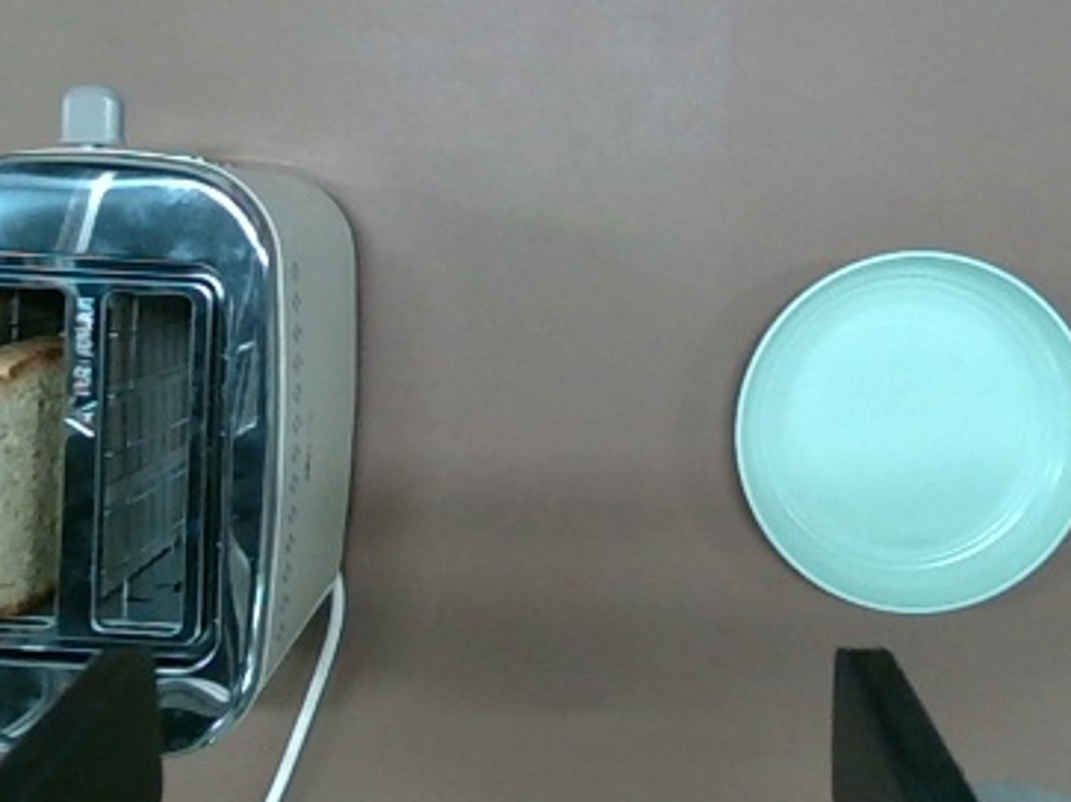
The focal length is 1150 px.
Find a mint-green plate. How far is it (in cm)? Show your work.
Location: (913, 420)
Opposite edges: (917, 252), (917, 611)
Span in the image = 611 - 252 = 359 px
Actual span ≈ 19.9 cm
Distance from the camera = focal length * actual span / span in the image = 1150 * 19.9 / 359 = 63.7 cm
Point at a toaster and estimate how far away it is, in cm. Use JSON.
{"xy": [193, 278], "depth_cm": 46.0}
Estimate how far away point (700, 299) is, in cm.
64.1
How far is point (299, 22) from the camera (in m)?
0.638
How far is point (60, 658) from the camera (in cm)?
46.3
